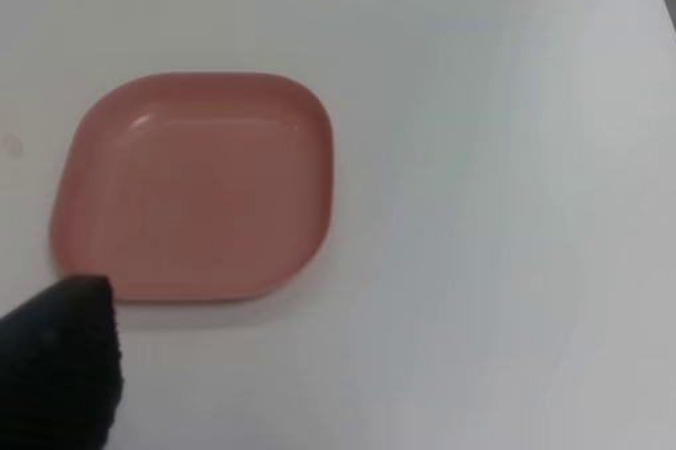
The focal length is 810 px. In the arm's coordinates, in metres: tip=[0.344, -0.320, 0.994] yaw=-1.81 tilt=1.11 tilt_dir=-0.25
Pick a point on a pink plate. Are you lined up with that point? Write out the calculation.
Pink plate: pixel (195, 187)
Going straight down, the gripper lands: below the image
Offset right in the image ≈ -0.109 m
Offset up in the image ≈ 0.202 m
Image right, in the arm's axes = (cos(yaw), sin(yaw)) = (cos(-1.81), sin(-1.81)) = (-0.237, -0.972)
Image up, in the arm's axes = (-sin(yaw), cos(yaw)) = (0.972, -0.237)
Move = offset right × image right + offset up × image up = -0.109 × (-0.237, -0.972) + 0.202 × (0.972, -0.237) = (0.222, 0.058) m
Target = tip + move = (0.344, -0.320) + (0.222, 0.058) = (0.566, -0.262) m
Length of the move = √(0.222² + 0.058²) = 0.229 m
Lined up (within 0.02 m)? 0.229 ≥ 0.02, so no
